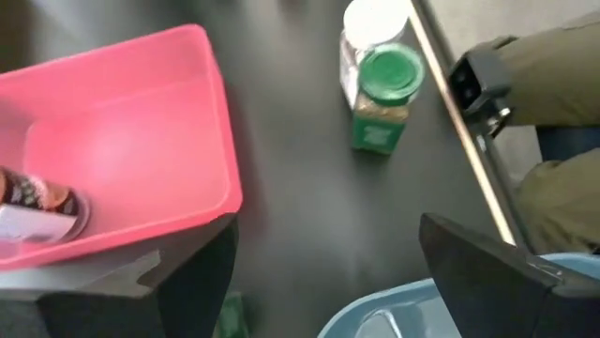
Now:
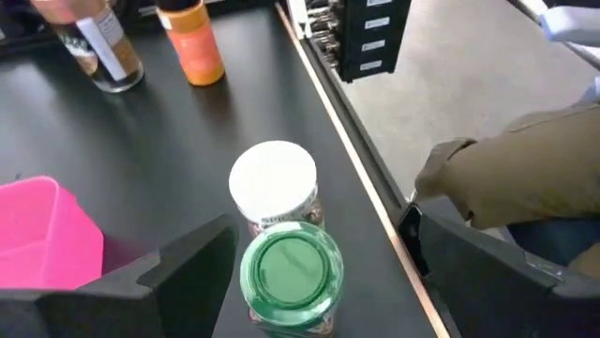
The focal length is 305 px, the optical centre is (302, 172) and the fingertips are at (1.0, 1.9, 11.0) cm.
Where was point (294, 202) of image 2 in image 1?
[388, 34]
